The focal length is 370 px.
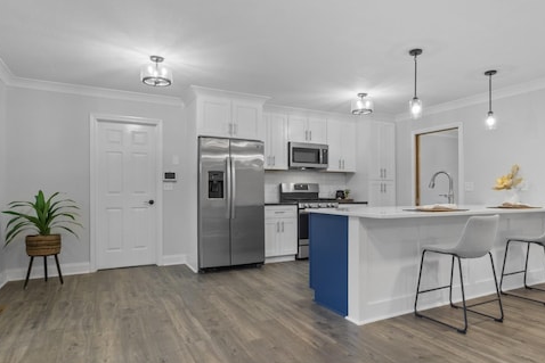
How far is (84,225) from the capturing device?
4647mm

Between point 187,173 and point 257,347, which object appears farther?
point 187,173

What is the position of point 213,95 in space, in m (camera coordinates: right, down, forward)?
(-0.75, -1.12, 4.76)

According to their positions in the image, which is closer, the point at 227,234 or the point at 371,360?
the point at 371,360

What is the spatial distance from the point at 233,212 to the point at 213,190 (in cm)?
38

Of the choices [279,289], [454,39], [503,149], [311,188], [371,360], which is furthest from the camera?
[311,188]

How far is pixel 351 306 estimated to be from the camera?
2.89m

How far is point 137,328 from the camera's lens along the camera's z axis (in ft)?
9.18

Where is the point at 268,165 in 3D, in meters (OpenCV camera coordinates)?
(-0.05, -0.24, 5.47)

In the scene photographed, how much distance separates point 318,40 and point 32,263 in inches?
152

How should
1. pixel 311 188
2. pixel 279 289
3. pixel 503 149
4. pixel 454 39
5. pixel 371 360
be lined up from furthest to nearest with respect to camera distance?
pixel 311 188, pixel 503 149, pixel 279 289, pixel 454 39, pixel 371 360

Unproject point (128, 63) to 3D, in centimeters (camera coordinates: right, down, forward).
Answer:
(-144, -119, 372)

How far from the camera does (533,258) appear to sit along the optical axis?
3.97 metres

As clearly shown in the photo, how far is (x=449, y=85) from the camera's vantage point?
4.46 meters

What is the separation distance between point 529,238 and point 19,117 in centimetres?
573

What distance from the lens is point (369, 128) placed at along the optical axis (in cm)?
602

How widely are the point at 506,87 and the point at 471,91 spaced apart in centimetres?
40

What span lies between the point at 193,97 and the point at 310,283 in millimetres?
2819

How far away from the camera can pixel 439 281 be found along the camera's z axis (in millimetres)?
3229

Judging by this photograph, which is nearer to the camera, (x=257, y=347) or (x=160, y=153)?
(x=257, y=347)

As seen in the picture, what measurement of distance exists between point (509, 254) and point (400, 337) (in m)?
1.99

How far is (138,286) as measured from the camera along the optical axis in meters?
4.00

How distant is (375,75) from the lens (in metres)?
4.08
